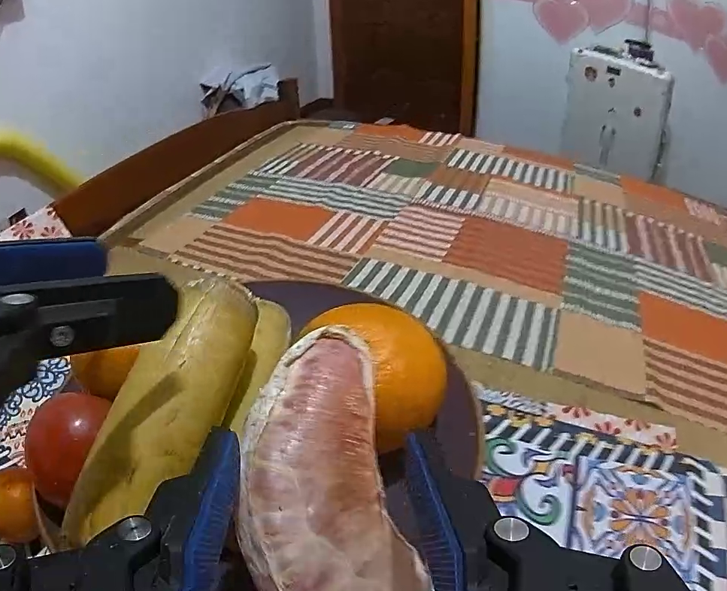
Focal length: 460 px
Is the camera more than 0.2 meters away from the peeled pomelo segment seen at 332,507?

No

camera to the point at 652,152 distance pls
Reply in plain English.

Measured from the camera, the point at 652,152 is 1.303 meters away.

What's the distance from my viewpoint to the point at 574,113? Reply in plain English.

As far as I can tell, the point at 574,113 is 1.407 meters from the camera.

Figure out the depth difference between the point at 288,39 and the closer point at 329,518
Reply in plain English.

The distance from the camera to the point at 288,39 minus the distance to the point at 329,518 comes out to 2.137 meters.

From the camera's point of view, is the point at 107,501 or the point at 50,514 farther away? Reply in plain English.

For the point at 50,514 versus the point at 107,501, the deeper object is the point at 50,514.

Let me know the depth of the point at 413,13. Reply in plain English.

The photo places the point at 413,13 at a depth of 2.218 meters.

